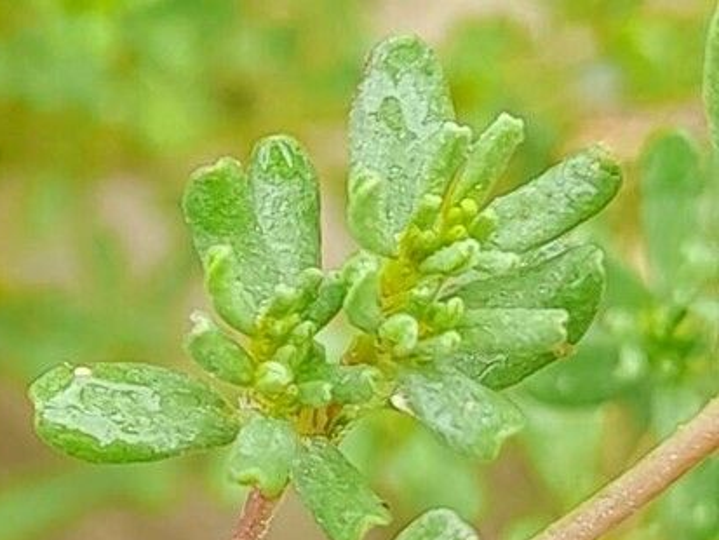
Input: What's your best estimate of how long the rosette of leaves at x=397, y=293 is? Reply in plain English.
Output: 1.1 inches or so.
